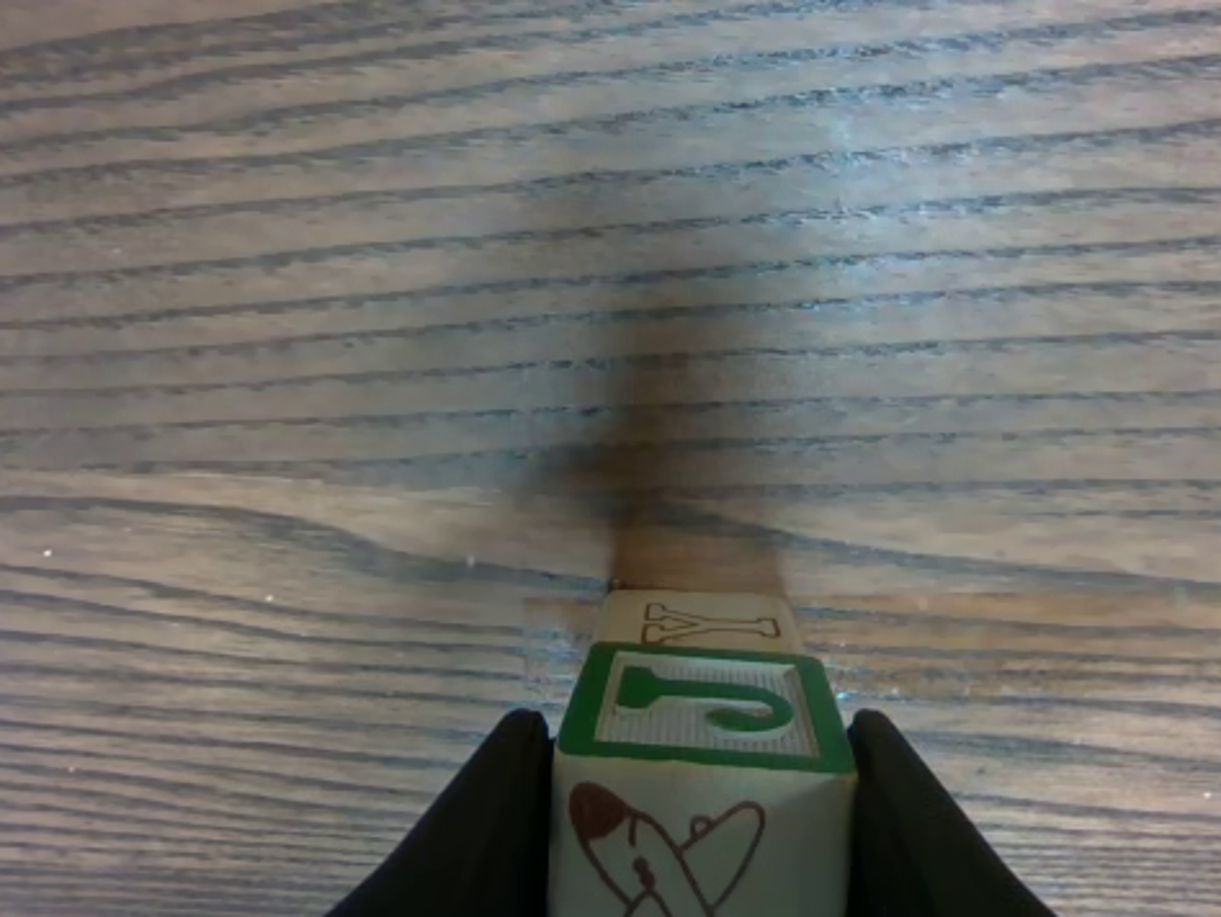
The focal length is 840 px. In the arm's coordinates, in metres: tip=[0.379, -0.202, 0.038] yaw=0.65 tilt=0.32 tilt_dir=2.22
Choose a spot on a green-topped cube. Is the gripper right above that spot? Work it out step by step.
Green-topped cube: at (699, 714)
Going straight down, the gripper lands at: (666, 761)
Gap right in the image ≈ 0.003 m
Gap up in the image ≈ 0.008 m
Image right, in the arm's axes = (cos(yaw), sin(yaw)) = (cos(0.65), sin(0.65)) = (0.796, 0.605)
Image up, in the arm's axes = (-sin(yaw), cos(yaw)) = (-0.605, 0.796)
Move = gap right × image right + gap up × image up = 0.003 × (0.796, 0.605) + 0.008 × (-0.605, 0.796) = (-0.002, 0.008) m
Target = tip + move = (0.379, -0.202) + (-0.002, 0.008) = (0.377, -0.194) m
Length of the move = √((-0.002)² + 0.008²) = 0.008 m
Lined up (within 0.02 m)? 0.008 < 0.02, so yes
